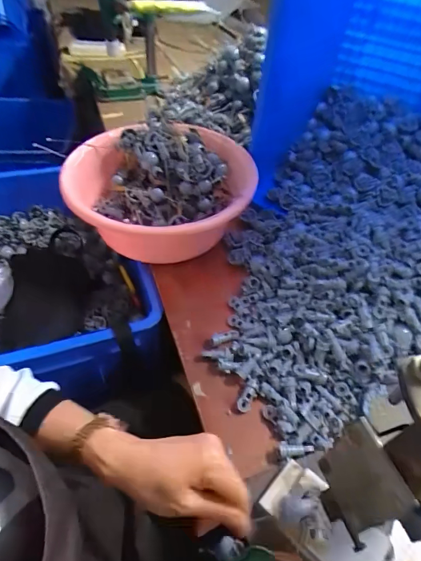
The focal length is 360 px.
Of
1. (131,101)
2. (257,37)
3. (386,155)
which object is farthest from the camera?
(131,101)

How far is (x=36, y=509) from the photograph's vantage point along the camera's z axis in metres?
0.260

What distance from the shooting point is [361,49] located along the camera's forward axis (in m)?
0.898

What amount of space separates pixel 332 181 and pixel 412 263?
296 millimetres

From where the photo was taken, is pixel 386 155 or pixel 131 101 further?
pixel 131 101

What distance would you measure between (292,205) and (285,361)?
0.331 meters

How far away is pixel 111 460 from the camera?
12.20 inches

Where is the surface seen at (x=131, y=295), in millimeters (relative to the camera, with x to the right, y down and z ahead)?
(-166, 31, 764)

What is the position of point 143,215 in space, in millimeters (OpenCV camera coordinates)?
(-125, -122, 683)

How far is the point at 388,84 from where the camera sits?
2.855 feet

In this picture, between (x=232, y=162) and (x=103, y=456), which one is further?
(x=232, y=162)

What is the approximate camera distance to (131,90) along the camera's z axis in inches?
48.78

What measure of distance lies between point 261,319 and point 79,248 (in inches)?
20.28

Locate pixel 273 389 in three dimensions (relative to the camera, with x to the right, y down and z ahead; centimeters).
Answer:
(8.3, 14.3, 47.9)

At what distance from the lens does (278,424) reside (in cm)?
45.1

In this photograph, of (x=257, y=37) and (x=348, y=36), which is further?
(x=257, y=37)

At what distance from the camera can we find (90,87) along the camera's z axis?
4.478 feet

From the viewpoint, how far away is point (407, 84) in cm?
86.2

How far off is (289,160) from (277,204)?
0.143 metres

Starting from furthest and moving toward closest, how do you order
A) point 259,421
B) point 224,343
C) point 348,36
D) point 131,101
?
1. point 131,101
2. point 348,36
3. point 224,343
4. point 259,421

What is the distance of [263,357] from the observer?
1.672 feet

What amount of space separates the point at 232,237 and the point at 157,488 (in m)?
0.478

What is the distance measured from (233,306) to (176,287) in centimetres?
10.9
